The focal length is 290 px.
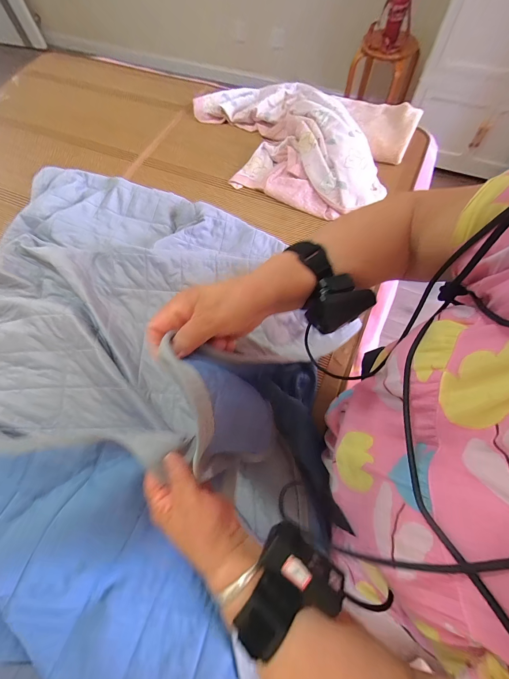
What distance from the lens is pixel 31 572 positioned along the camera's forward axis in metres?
0.375

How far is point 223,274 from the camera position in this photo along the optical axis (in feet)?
2.583

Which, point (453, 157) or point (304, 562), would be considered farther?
point (453, 157)

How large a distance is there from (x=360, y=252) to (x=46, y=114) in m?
1.548

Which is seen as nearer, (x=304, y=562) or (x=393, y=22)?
(x=304, y=562)

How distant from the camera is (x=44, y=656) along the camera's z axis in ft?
1.222

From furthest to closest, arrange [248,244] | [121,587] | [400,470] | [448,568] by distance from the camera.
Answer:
[248,244] → [121,587] → [400,470] → [448,568]

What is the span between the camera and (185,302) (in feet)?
0.831

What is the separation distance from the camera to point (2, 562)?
38.5 centimetres

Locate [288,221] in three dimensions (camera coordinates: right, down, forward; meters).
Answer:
(0.104, -0.363, 0.887)

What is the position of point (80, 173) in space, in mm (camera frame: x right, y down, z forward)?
(-575, -548, 949)

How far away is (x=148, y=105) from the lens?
107.2 cm

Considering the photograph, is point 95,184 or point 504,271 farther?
point 95,184

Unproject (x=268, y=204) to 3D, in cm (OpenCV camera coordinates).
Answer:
(4.6, -42.8, 91.1)

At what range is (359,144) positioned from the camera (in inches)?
34.81

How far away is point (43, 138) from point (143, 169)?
413mm

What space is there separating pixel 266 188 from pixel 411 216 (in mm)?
725

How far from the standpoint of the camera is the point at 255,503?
604 millimetres

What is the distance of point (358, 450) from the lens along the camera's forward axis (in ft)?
1.089

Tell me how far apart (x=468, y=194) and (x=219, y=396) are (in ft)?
1.007

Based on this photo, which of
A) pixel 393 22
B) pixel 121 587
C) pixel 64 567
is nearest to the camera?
pixel 64 567

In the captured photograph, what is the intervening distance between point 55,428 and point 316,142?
1049mm

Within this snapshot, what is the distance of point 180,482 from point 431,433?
234 mm
